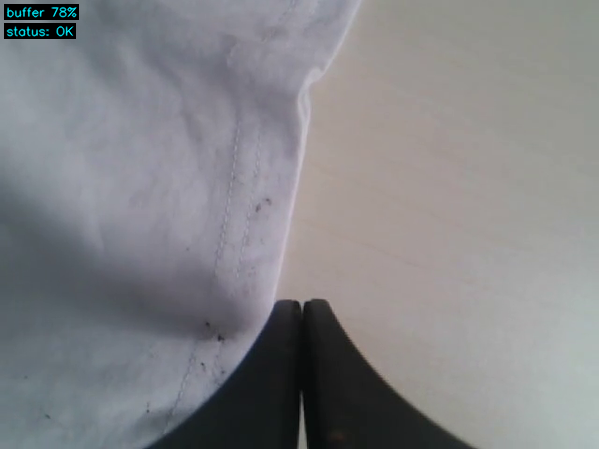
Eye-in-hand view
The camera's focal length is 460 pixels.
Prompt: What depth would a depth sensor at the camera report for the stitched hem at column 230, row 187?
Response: 5.4 in

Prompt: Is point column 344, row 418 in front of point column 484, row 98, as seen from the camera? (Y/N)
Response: Y

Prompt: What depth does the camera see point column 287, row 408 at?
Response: 2.8 in

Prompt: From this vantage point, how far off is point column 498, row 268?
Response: 6.0 in

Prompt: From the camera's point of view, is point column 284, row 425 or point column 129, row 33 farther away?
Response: point column 129, row 33

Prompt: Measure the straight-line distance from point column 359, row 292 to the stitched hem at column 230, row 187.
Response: 2.1 in

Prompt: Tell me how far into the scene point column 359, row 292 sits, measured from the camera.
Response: 5.7 in

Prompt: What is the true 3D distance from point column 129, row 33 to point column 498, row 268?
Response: 5.3 in

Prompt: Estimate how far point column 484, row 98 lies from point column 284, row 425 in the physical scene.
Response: 5.0 in

